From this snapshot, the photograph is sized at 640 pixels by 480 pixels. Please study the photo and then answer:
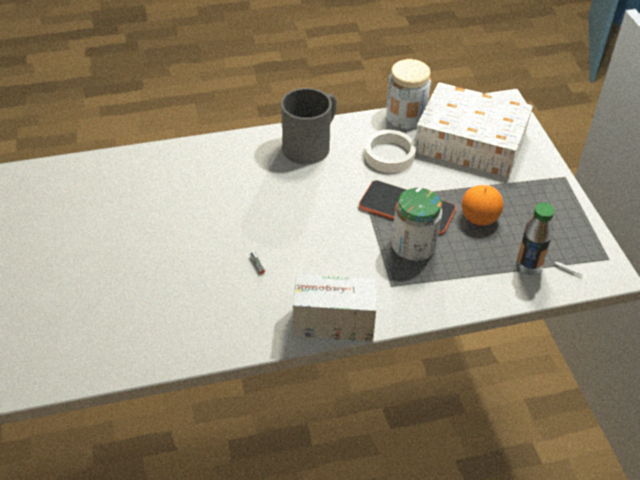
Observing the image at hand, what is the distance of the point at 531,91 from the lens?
306.3 centimetres

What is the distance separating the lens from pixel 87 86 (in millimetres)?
3041

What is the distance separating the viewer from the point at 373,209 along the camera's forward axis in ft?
5.076

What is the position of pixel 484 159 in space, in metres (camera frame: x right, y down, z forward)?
(0.300, -0.147, 1.615)

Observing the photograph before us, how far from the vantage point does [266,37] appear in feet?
10.692

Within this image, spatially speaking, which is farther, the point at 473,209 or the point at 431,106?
the point at 431,106

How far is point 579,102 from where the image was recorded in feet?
9.926

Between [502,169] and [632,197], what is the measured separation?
385 mm

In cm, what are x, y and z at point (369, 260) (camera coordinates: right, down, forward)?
(8.3, 3.4, 147.9)

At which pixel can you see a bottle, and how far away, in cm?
[536, 240], 140.1 cm

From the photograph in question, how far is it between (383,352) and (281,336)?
0.964 m

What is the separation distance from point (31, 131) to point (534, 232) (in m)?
1.980

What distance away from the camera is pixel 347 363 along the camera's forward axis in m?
2.269

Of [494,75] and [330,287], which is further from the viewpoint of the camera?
[494,75]

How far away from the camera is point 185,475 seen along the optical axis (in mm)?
2047

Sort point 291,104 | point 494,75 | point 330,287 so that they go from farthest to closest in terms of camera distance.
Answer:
point 494,75 > point 291,104 > point 330,287

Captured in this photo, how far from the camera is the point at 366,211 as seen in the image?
1558mm

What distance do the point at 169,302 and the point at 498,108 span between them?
71.1 cm
